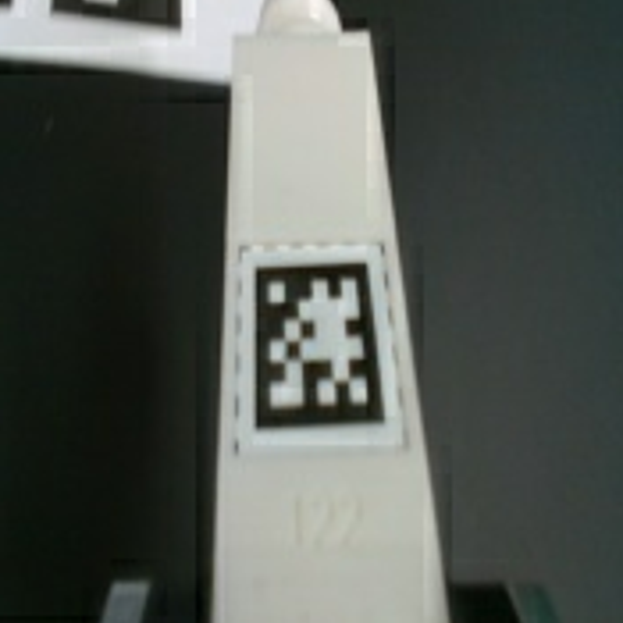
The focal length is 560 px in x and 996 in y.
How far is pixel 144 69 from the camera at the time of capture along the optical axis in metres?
0.211

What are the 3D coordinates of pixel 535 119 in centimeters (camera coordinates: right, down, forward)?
(10.0, -4.8, 25.8)

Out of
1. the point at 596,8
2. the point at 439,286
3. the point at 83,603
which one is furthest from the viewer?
the point at 596,8

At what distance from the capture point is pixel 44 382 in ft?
0.593

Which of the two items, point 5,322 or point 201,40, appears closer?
point 5,322

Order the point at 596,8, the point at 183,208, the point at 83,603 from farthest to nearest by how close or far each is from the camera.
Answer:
the point at 596,8 → the point at 183,208 → the point at 83,603

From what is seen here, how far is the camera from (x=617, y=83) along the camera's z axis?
0.276 meters

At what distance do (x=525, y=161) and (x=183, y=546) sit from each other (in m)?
0.172

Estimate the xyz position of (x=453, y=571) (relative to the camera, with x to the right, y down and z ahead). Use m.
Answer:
(0.051, 0.053, 0.206)

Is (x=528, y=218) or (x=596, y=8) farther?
(x=596, y=8)

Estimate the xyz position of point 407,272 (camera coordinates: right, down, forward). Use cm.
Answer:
(3.8, -0.9, 22.5)

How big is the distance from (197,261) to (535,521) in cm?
13.9

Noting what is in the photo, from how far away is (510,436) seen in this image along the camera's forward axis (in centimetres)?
22.3

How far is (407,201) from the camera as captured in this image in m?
0.231

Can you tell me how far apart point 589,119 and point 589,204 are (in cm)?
2.6

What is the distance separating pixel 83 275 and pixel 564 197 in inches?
7.89

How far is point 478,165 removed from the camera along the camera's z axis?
24.4 cm

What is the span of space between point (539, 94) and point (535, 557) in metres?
0.118

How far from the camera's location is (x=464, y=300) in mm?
229

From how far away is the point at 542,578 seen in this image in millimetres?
215

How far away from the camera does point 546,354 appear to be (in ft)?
0.771

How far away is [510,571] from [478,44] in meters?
0.130

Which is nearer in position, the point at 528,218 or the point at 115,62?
the point at 115,62
